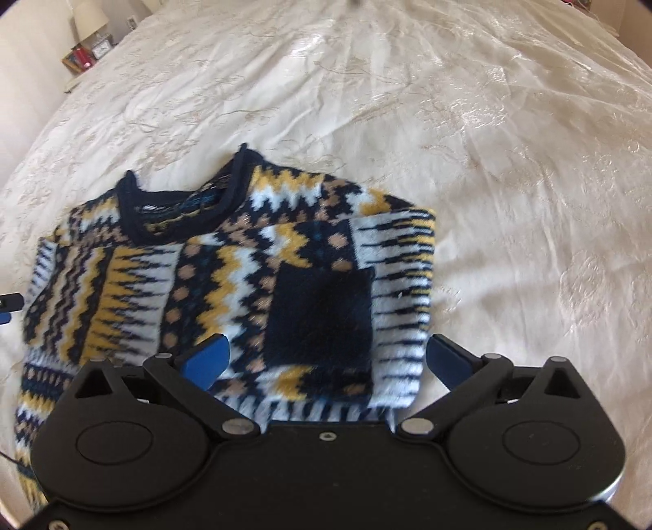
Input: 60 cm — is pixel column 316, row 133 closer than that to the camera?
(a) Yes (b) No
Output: a
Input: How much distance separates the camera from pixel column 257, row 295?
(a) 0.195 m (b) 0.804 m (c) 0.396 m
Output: a
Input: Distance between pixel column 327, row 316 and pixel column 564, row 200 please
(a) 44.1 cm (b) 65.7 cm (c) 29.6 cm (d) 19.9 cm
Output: d
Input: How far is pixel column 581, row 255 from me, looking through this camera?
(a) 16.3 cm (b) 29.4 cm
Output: a
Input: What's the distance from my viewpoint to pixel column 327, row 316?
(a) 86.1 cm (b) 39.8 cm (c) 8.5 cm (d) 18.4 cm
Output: d
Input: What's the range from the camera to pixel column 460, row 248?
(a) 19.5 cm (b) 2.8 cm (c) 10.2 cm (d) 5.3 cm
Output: a
